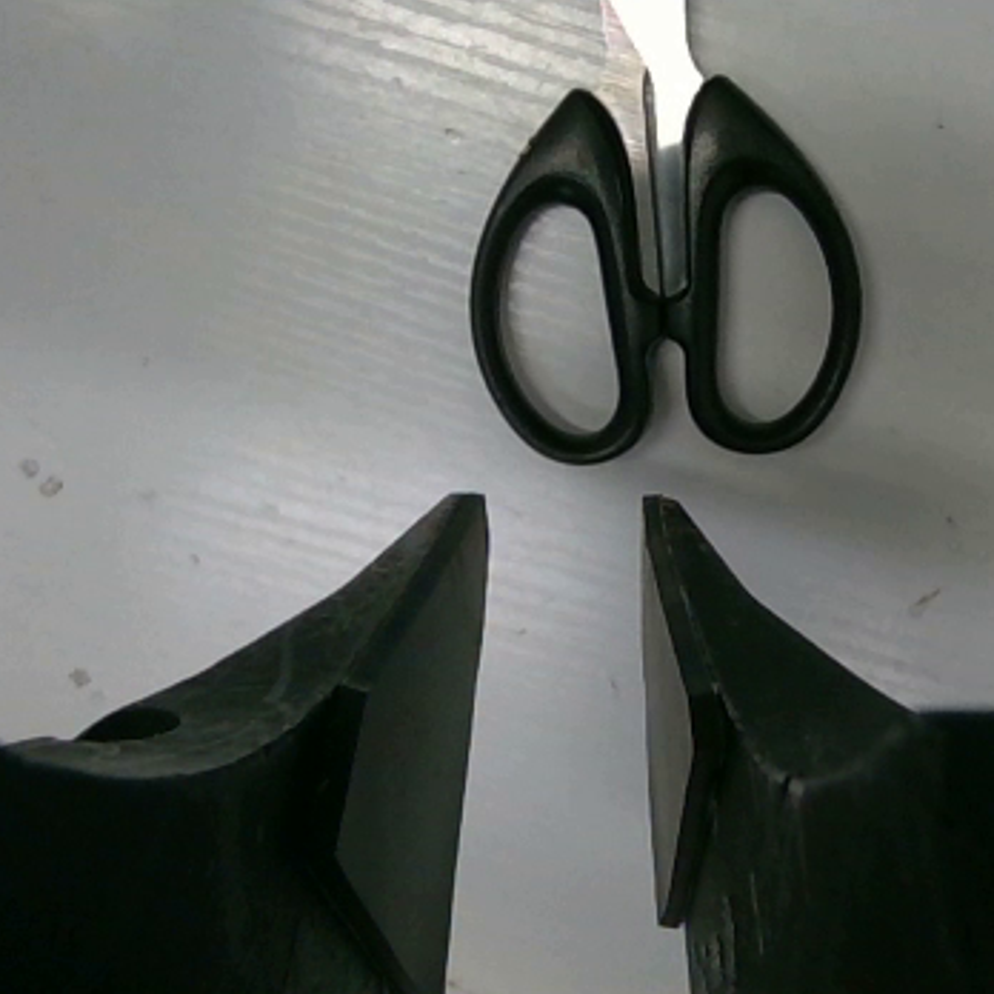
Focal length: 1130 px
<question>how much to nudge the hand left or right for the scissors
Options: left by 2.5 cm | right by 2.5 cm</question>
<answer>right by 2.5 cm</answer>
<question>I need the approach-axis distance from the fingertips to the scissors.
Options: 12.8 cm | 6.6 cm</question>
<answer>6.6 cm</answer>
